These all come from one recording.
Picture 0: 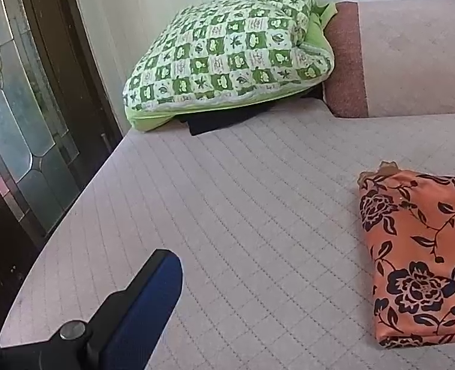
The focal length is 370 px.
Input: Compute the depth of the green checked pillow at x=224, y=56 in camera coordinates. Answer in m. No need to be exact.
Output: 0.74
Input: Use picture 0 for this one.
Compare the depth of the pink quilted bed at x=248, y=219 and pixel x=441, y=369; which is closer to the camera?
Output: pixel x=441, y=369
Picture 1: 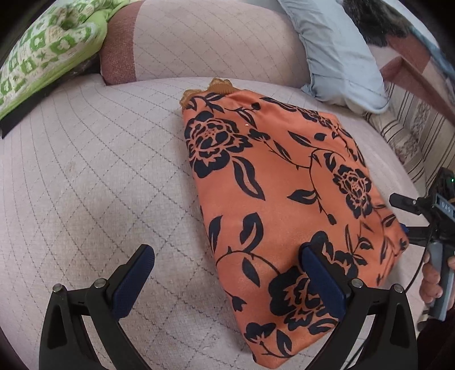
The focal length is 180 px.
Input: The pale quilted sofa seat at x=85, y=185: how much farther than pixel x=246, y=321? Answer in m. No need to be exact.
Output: 0.06
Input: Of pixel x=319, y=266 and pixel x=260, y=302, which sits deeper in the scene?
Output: pixel x=260, y=302
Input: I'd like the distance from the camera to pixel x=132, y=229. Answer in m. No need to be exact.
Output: 0.15
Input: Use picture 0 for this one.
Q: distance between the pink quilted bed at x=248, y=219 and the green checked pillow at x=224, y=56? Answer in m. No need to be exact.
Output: 0.35
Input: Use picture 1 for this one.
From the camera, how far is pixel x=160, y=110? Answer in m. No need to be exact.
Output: 0.24
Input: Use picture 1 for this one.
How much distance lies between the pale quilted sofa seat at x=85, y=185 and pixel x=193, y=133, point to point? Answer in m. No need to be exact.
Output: 0.15
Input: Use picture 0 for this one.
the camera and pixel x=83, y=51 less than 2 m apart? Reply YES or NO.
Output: YES
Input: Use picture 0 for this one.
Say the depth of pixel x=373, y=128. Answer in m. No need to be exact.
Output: 0.74
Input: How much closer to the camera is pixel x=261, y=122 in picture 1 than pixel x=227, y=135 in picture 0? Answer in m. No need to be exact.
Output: 0.64
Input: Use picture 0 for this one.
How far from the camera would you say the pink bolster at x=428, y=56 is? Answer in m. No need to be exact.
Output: 0.70
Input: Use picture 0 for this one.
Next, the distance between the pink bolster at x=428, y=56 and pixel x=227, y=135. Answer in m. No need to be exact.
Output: 0.49
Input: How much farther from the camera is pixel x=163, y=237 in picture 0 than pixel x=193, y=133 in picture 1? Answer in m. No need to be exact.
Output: 0.44
